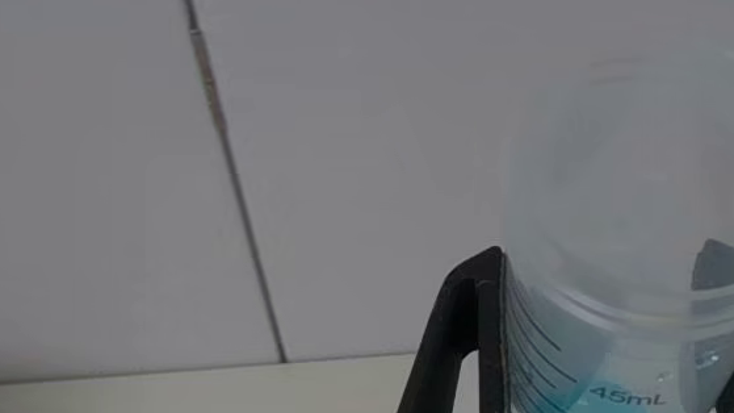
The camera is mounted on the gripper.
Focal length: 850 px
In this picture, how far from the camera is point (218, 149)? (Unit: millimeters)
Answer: 389 millimeters
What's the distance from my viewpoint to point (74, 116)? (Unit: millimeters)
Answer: 380 millimeters
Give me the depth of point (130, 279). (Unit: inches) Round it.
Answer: 17 inches
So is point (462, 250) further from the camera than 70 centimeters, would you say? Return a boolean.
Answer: false
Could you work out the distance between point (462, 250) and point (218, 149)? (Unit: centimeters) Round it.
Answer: 12 centimeters
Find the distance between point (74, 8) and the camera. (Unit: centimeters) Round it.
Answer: 35 centimeters
